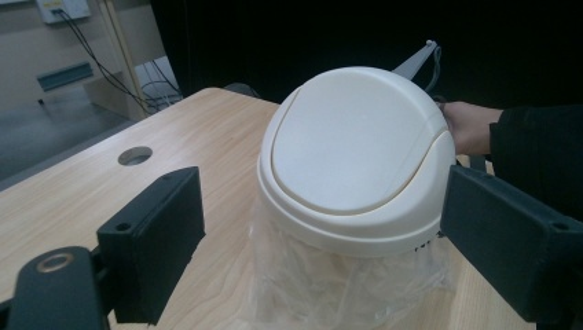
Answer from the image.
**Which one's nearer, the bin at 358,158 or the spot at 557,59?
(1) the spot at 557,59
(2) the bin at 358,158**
(2)

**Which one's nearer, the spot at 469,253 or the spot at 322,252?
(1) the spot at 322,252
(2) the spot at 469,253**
(2)

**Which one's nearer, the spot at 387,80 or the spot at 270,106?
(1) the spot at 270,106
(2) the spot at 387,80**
(2)

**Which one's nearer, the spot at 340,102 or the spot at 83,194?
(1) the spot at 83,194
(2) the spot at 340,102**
(2)

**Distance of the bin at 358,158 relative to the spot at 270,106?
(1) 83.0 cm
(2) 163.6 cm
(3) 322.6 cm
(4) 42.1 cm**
(4)

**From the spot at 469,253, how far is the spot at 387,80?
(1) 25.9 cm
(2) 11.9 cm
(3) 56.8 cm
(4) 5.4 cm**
(2)

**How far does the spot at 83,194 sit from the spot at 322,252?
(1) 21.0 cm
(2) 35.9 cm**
(2)

